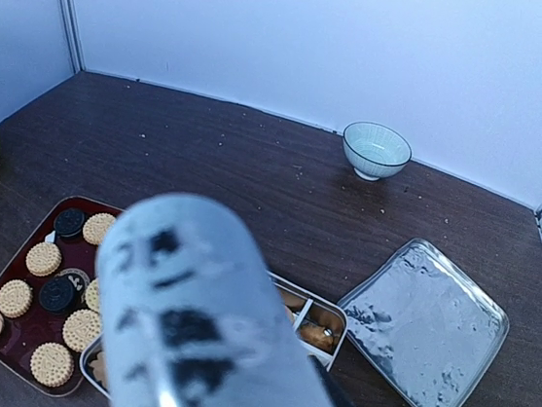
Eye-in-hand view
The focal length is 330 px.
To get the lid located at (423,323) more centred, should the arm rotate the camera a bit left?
no

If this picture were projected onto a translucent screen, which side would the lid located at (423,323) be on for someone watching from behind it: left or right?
left

